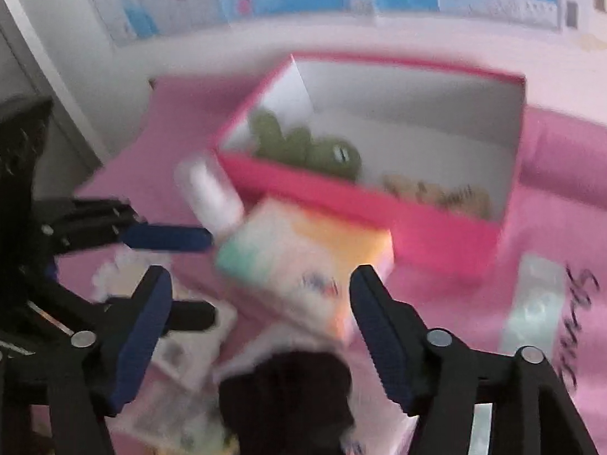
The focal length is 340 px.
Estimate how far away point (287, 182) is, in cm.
28.9
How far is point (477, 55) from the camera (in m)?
0.287
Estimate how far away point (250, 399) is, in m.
0.179
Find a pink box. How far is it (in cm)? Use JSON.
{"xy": [435, 122], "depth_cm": 34.6}
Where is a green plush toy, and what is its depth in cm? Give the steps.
Location: (328, 155)
Edge pixels: (251, 130), (360, 160)
Span in pixels = sqrt((360 - 251)^2 + (160 - 130)^2) = 113 px
True span: about 11.6 cm
Distance from the camera = focal length * true span / span in pixels = 340 * 11.6 / 113 = 34.9 cm
